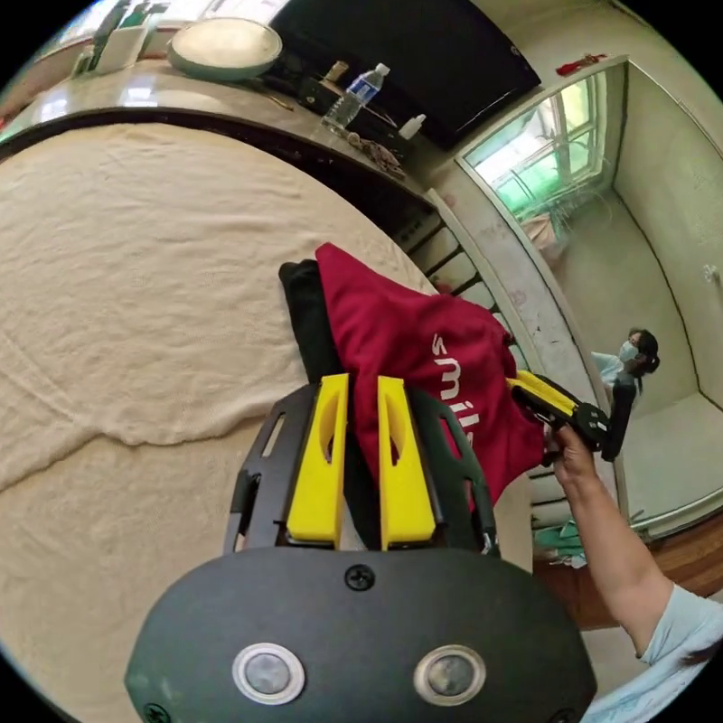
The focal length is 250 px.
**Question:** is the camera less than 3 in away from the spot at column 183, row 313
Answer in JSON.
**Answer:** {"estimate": false}

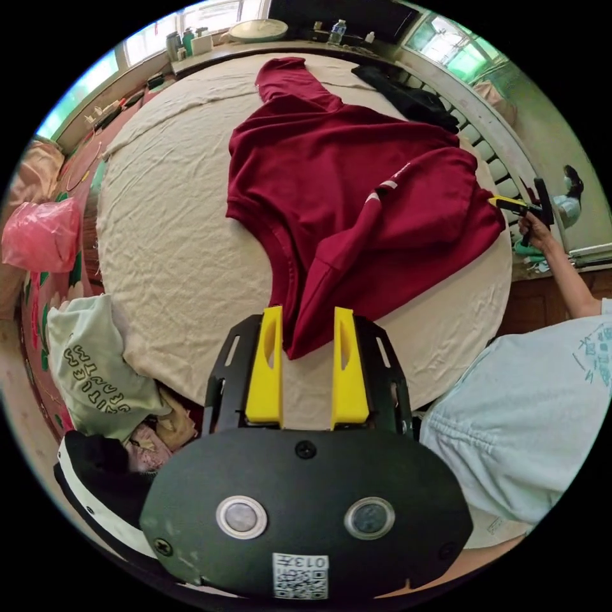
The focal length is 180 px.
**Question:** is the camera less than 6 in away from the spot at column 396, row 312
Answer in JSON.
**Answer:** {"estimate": false}

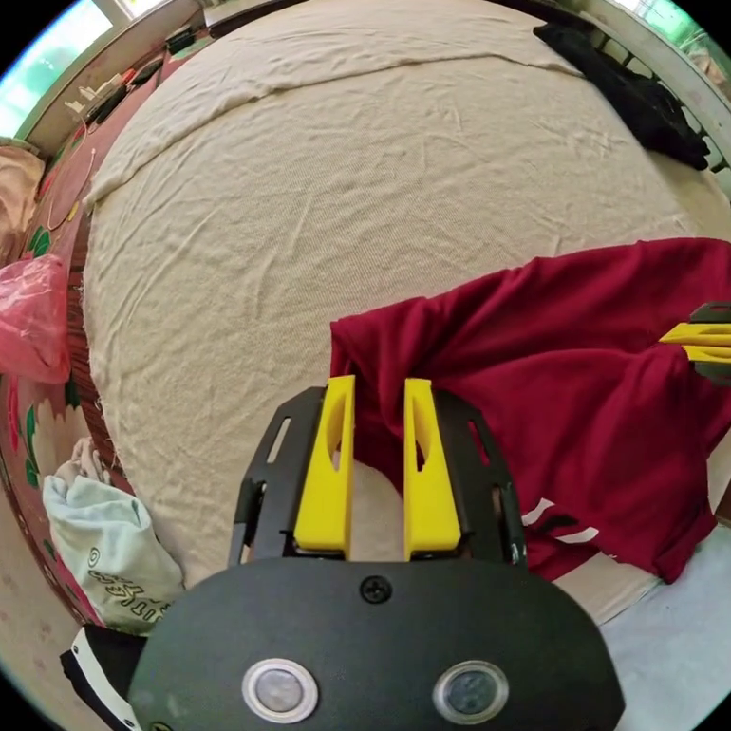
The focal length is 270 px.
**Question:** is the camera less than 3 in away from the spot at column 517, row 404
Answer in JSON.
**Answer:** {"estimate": false}

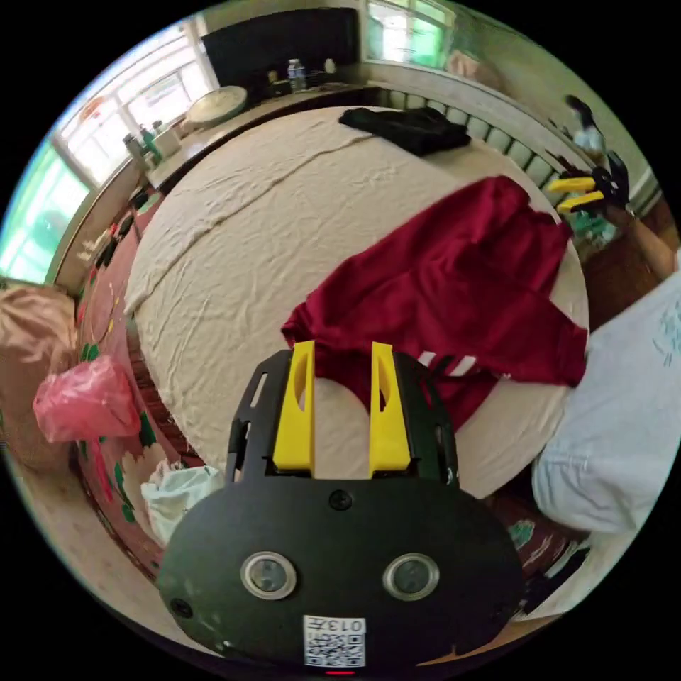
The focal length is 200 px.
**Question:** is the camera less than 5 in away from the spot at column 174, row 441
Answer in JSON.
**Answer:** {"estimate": false}

